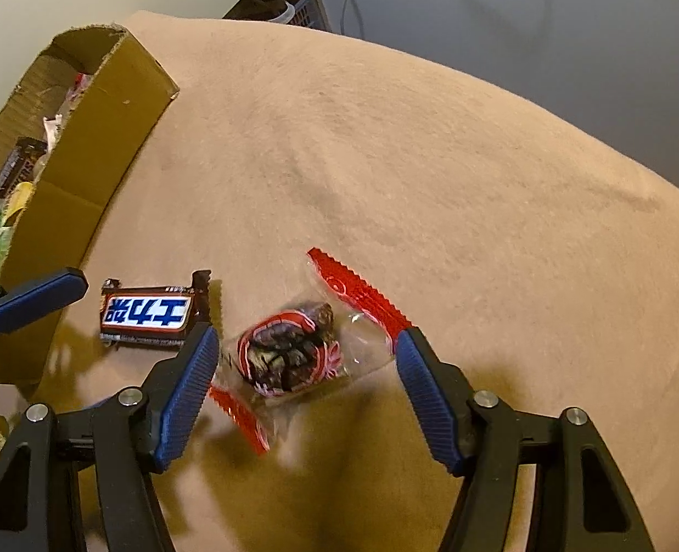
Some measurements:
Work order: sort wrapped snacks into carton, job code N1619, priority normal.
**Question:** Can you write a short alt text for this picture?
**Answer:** Gripper jaws on either side of a wrapped snack on a tan surface.

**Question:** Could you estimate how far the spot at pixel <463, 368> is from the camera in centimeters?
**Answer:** 13.4

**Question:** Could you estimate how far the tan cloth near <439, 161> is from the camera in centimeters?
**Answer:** 14.8

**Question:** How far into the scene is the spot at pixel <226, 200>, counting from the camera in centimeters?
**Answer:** 16.4

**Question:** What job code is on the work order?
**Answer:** N1619

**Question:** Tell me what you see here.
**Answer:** Two wrapped snacks lie on a tan cloth-like surface beside an open cardboard box holding more items, with blue-padded gripper fingers reaching in from the bottom.

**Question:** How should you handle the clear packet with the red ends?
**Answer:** Grip it gently, without crushing it.

